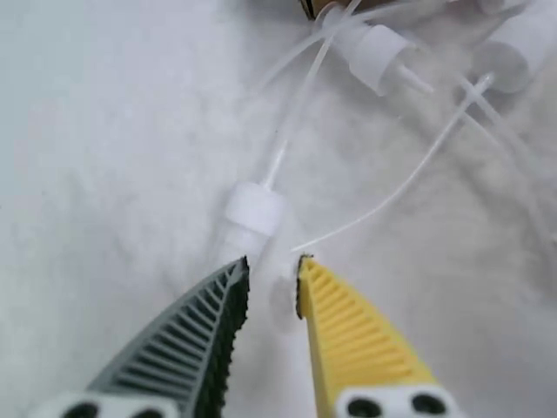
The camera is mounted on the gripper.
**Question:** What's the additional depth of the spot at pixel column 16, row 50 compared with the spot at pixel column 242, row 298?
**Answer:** About 3.6 in

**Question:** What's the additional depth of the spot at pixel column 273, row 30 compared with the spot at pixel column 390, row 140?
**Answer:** About 1.0 in

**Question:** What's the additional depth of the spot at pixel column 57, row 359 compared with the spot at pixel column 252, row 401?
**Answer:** About 0.9 in

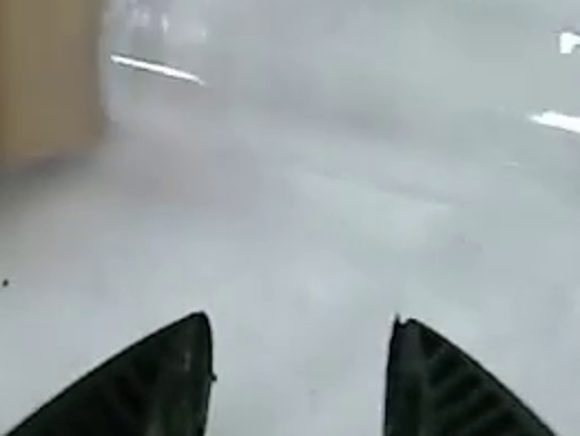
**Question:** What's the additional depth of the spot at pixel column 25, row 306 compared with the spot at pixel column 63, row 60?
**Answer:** About 1.7 in

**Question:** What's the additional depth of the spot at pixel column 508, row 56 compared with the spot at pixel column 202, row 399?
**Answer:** About 1.5 in

